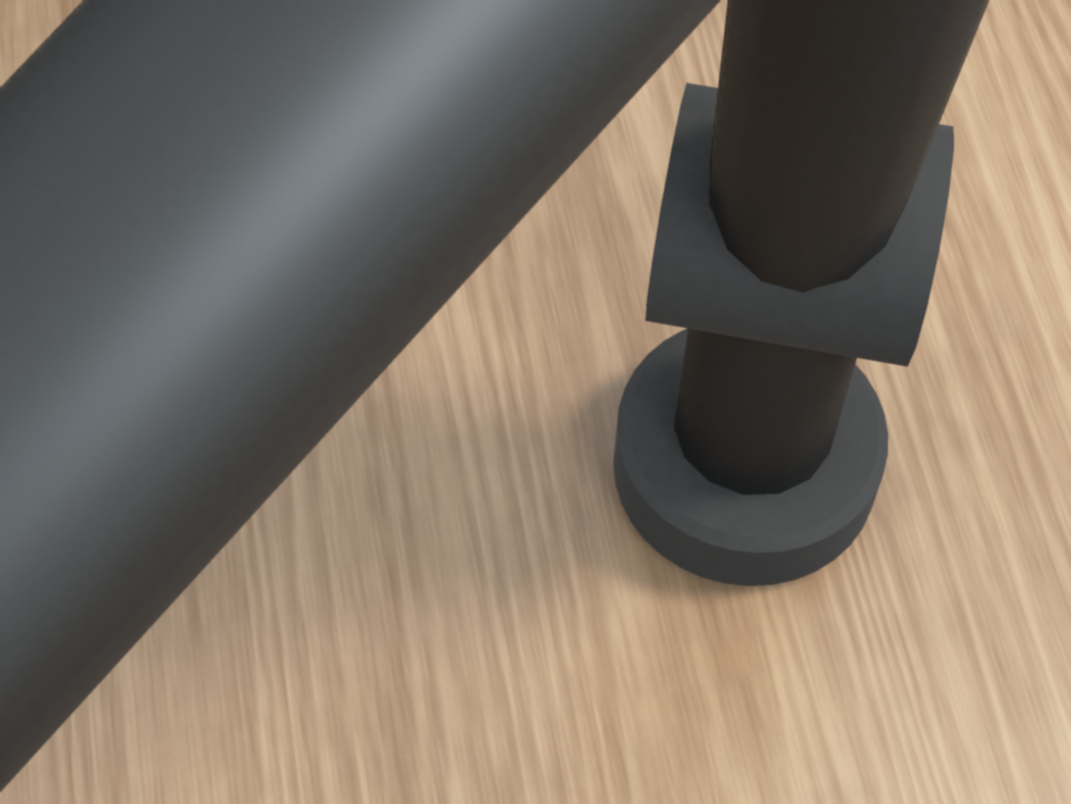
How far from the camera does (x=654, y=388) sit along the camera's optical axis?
73.1 centimetres

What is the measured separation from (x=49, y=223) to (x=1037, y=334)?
2.033 feet

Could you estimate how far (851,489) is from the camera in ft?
2.330

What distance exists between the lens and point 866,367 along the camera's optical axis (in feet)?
2.552

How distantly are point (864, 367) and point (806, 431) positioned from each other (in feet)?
0.362

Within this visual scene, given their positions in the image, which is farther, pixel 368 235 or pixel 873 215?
pixel 873 215

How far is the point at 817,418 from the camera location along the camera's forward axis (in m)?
0.671

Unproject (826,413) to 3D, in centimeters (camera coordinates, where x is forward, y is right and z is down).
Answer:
(67.2, 9.8, 0.4)

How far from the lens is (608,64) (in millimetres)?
240

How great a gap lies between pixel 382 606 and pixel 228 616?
5.5 centimetres

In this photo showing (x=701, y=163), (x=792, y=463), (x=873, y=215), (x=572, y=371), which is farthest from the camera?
(x=572, y=371)

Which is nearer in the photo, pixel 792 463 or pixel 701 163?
pixel 701 163

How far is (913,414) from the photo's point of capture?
0.767 meters

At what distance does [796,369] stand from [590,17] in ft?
1.353

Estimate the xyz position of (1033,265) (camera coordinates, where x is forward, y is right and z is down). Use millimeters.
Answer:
(804, 200, -55)

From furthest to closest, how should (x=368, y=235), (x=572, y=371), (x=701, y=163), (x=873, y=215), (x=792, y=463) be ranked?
(x=572, y=371), (x=792, y=463), (x=701, y=163), (x=873, y=215), (x=368, y=235)

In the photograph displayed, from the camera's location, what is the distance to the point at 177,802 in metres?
0.684

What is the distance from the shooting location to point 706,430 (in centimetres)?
68.7

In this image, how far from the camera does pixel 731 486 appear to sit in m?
0.707

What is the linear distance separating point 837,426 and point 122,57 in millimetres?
525

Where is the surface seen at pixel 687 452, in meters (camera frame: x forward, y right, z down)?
(0.711, 0.054, 0.018)

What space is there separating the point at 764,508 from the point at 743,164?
0.713 ft

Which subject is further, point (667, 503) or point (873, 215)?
point (667, 503)
